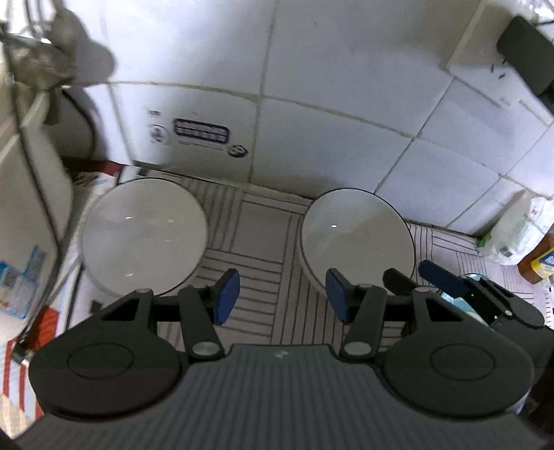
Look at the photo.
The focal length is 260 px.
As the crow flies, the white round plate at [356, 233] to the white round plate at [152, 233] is 0.205 meters.
